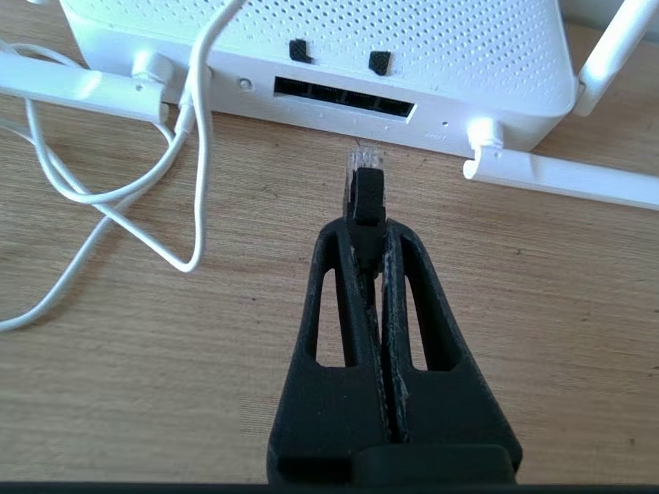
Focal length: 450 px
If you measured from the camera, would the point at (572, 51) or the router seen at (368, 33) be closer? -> router seen at (368, 33)
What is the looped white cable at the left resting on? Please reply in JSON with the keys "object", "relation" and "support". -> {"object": "white cable", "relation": "on", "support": "wood-grain surface"}
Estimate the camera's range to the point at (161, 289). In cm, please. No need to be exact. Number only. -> 15
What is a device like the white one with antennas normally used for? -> It is normally used to share an internet connection with other devices, over Wi-Fi or cables.
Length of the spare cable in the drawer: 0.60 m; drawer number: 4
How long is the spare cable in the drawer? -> The spare cable in the drawer is 0.60 m long.
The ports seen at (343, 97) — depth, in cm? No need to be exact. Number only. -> 17
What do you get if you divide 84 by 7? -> Dividing 84 by 7 gives 12.
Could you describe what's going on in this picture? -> A black gripper holds a small connector with a clear tip, pointing it towards a white device with antennas and a row of ports. The device sits on a wood-grain surface, with a white cable looped on the left.
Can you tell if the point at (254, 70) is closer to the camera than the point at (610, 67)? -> yep
